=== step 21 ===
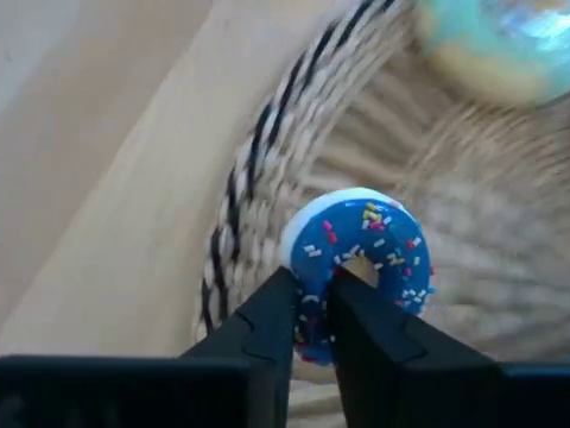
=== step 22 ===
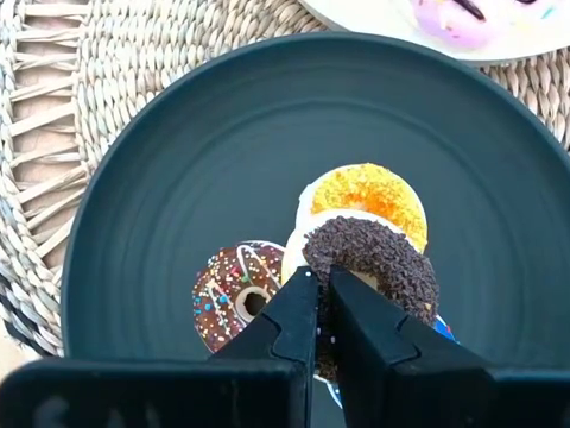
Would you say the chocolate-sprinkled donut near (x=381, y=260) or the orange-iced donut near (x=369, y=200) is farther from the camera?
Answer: The orange-iced donut.
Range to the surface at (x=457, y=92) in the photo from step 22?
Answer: 15.1 cm.
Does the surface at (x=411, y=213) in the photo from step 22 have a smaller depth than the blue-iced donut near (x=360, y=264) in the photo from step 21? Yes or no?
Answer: No.
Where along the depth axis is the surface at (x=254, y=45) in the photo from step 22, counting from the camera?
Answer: 15.0 cm.
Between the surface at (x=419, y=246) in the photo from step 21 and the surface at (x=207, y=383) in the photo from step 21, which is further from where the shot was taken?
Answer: The surface at (x=419, y=246) in the photo from step 21.
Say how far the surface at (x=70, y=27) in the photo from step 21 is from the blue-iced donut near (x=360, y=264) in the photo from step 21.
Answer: 17.1 cm.
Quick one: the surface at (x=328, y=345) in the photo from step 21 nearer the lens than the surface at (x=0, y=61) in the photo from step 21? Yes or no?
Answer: Yes.
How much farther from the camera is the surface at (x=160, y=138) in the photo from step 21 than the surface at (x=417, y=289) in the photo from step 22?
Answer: 6.4 cm.
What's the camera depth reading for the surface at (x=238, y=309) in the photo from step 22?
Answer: 13.8 cm.
